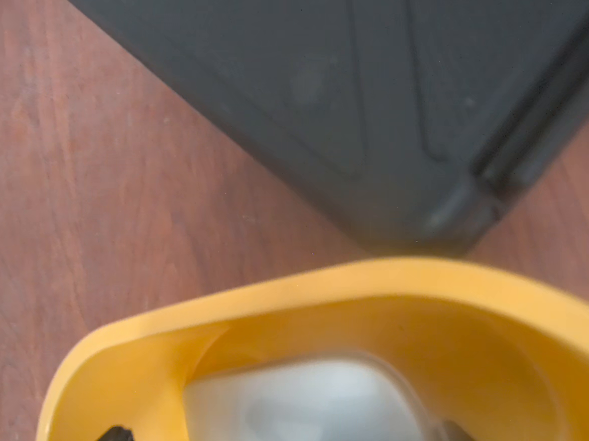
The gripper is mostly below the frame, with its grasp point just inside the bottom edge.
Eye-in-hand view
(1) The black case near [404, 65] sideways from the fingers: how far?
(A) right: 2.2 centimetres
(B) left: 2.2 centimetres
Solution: (A)
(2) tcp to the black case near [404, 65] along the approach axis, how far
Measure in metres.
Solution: 0.008 metres.
